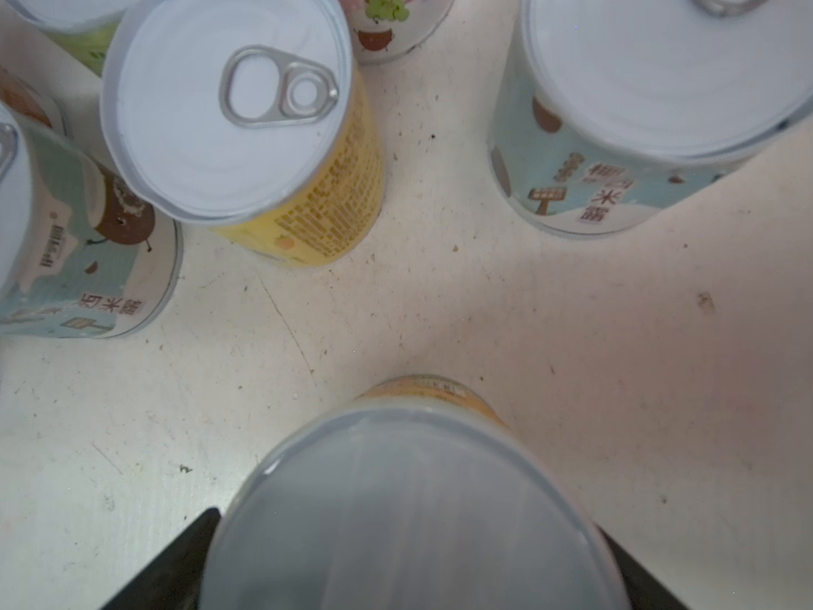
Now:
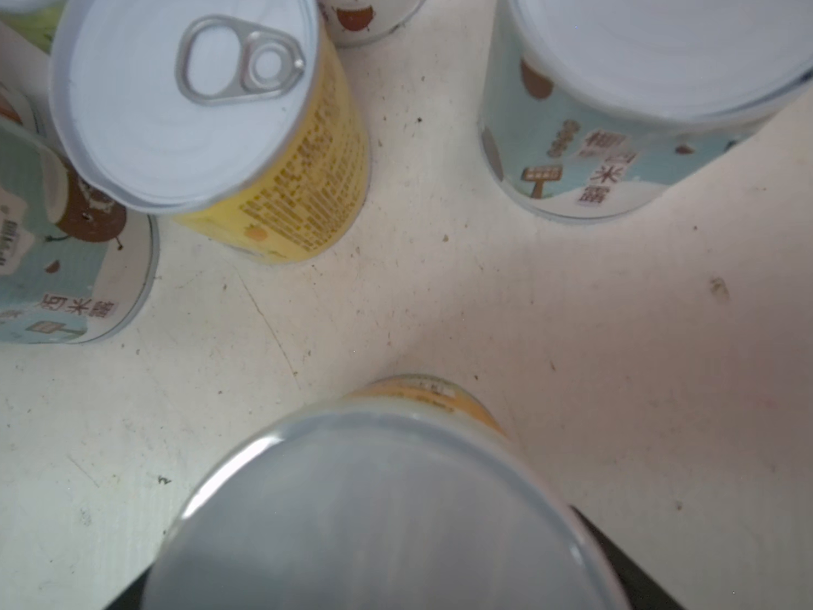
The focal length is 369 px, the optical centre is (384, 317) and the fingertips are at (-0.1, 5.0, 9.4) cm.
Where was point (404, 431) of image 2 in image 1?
[435, 425]
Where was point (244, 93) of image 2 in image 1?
[283, 118]
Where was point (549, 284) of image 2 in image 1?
[551, 293]
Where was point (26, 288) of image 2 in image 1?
[68, 287]
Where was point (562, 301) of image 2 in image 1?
[562, 310]
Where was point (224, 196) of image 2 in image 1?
[263, 211]
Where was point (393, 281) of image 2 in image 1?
[405, 287]
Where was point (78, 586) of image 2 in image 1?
[102, 567]
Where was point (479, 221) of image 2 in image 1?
[487, 233]
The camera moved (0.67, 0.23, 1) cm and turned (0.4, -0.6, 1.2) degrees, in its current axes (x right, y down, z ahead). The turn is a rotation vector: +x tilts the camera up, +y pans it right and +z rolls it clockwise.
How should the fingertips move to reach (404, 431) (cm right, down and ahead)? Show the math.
Same point in image 1: (435, 425)
Lens distortion: small
Corrected for the turn = (435, 425) rotated by (-0.4, 0.6, -1.2) degrees = (441, 427)
Shift in x = 441 - 404 = 37 px
Pixels from centre = 441 - 384 = 57 px
Depth = (focal length × move right - pixels from centre × move ahead) / shift = (369 × 0.67 - 57 × 1) / 37 = (247.23 - 57) / 37 = 190.23 / 37 = 5.1 cm
Right of the camera = (x - centre x) × depth / focal length = (404 - 384) × 5.1 / 369 = 0.3 cm
Down from the camera = (y - centre y) × depth / focal length = (431 - 317) × 5.1 / 369 = 1.6 cm
From the fingertips = (right, down, depth) - fingertips = (0.3, 1.6, 5.1) - (-0.1, 5.0, 9.4) = (0.4, -3.4, -4.3) cm
Would closing now pinch that exact spot? no
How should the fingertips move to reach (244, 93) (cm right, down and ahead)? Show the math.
Same point in image 1: (283, 118)
Lens distortion: small
Corrected for the turn = (283, 118) rotated by (-0.4, 0.6, -1.2) degrees = (283, 124)
Shift in x = 283 - 244 = 39 px
Pixels from centre = 283 - 384 = -101 px
Depth = (focal length × move right - pixels from centre × move ahead) / shift = (369 × 0.67 - (-101) × 1) / 39 = (247.23 - (-101)) / 39 = 348.23 / 39 = 8.9 cm
Right of the camera ≈ -3.4 cm
Down from the camera ≈ -5.1 cm
From the fingertips = (right, down, depth) - fingertips = (-3.4, -5.1, 8.9) - (-0.1, 5.0, 9.4) = (-3.3, -10.1, -0.5) cm
Would closing now pinch that exact spot? no
